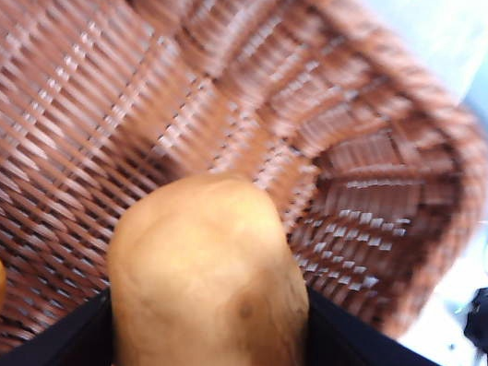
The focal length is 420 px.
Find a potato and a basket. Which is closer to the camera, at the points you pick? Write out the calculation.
Potato: pixel (209, 306), depth ≈ 10.9 cm
Basket: pixel (44, 130), depth ≈ 19.0 cm
Depths: 10.9 < 19.0
Closer to the camera: potato
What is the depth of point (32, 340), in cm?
10.0
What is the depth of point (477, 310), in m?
0.38
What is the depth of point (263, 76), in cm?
20.2
